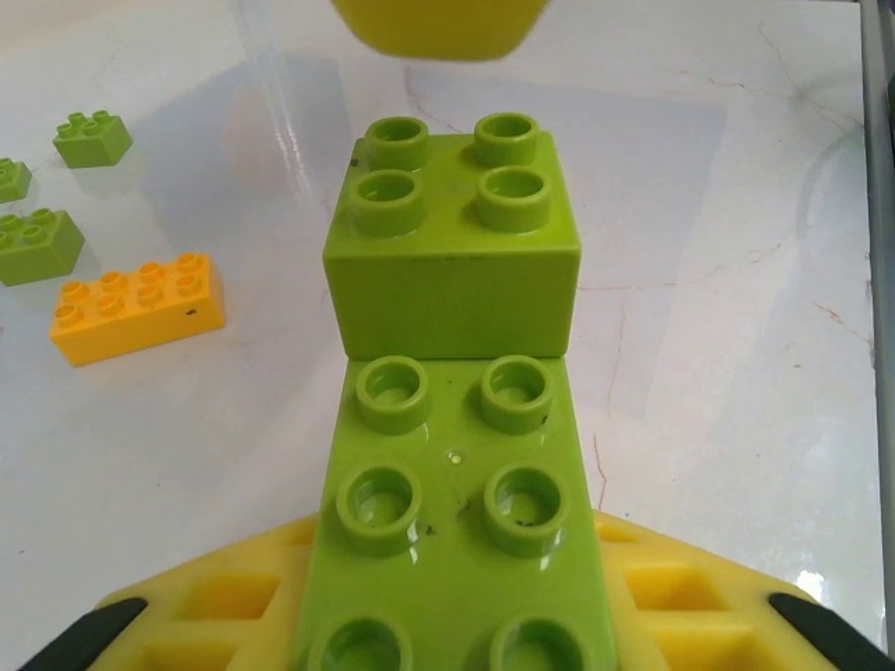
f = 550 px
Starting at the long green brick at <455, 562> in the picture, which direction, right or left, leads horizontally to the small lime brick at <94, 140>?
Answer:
left
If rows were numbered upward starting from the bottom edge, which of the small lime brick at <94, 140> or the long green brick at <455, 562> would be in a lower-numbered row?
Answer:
the long green brick
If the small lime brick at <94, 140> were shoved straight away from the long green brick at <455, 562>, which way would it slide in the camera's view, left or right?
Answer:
left
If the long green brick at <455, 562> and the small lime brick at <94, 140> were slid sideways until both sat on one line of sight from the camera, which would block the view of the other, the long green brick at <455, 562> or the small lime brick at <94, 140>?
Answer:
the long green brick
